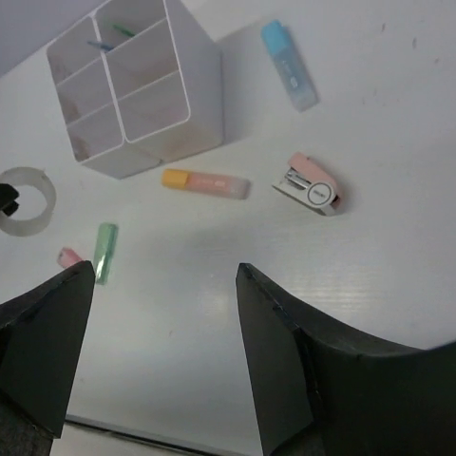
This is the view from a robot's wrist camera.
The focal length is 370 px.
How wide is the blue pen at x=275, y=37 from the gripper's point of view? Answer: 2.6 centimetres
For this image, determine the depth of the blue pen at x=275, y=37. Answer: 41.1 centimetres
